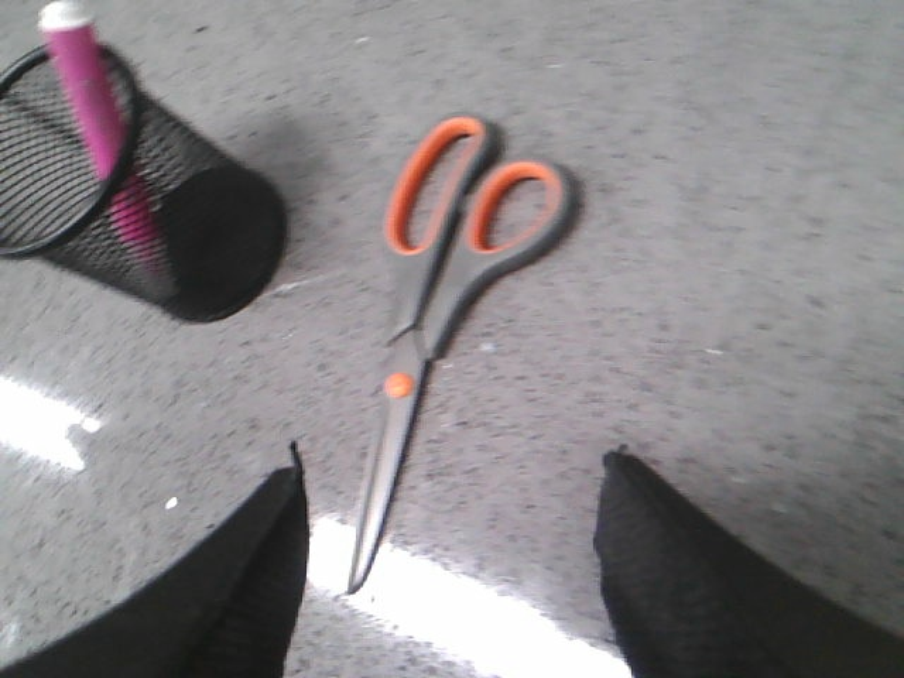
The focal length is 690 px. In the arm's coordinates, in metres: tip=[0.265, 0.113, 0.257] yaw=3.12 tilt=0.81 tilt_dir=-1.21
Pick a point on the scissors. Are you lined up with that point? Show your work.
Scissors: at (441, 271)
Where the gripper would land, going straight down: (609, 551)
Gap right in the picture ≈ -0.052 m
Gap up in the picture ≈ 0.111 m
Picture right, in the arm's axes = (cos(yaw), sin(yaw)) = (cos(3.12), sin(3.12)) = (-1.000, 0.022)
Picture up, in the arm's axes = (-sin(yaw), cos(yaw)) = (-0.022, -1.000)
Move = gap right × picture right + gap up × picture up = -0.052 × (-1.000, 0.022) + 0.111 × (-0.022, -1.000) = (0.050, -0.112) m
New position = tip + move = (0.265, 0.113) + (0.050, -0.112) = (0.315, 0.001) m
Distance to move = √(0.050² + (-0.112)²) = 0.123 m
Lined up (within 0.02 m)? 0.123 ≥ 0.02, so no
